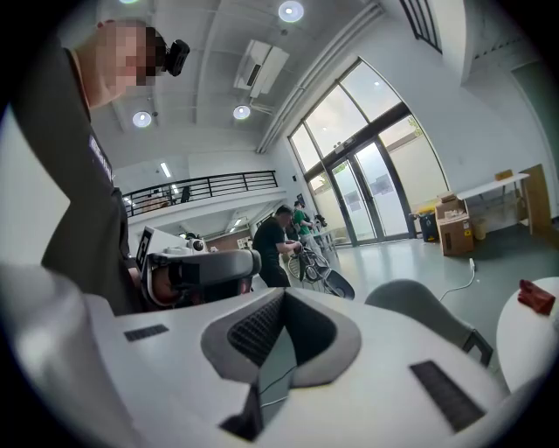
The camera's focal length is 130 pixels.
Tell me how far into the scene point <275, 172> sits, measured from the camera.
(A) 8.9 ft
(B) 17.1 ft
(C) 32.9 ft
B
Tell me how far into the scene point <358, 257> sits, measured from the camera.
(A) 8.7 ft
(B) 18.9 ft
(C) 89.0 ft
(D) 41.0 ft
A
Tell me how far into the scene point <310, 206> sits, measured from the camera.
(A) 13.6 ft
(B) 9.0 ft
A
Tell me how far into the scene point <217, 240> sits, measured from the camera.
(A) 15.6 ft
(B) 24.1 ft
B
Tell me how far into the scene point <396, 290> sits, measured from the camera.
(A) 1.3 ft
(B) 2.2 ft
A
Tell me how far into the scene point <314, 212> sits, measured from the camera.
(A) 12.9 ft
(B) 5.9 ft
A
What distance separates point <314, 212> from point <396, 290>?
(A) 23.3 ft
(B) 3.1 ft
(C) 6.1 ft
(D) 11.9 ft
D
